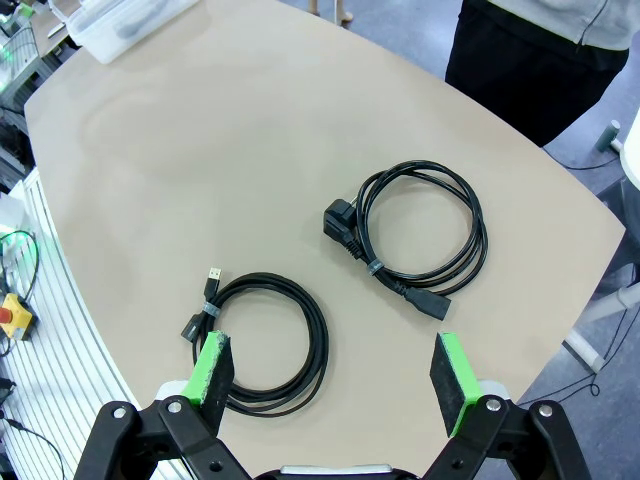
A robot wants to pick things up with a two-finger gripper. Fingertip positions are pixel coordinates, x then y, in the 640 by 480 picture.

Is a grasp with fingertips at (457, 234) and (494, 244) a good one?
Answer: Yes

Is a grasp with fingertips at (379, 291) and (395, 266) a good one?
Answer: Yes

